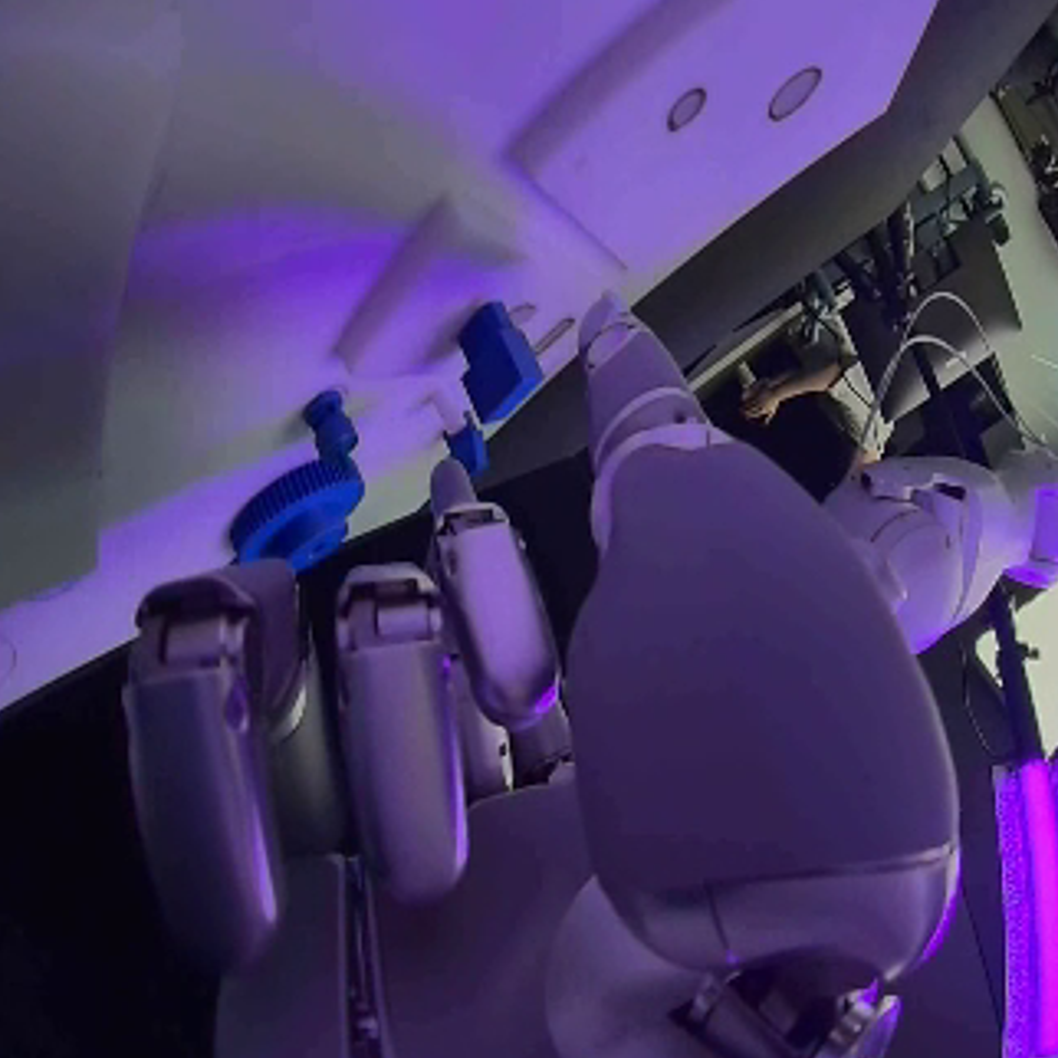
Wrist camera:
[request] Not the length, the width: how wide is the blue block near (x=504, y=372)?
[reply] ~2.2 centimeters
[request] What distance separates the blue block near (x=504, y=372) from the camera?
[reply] ~12.8 centimeters
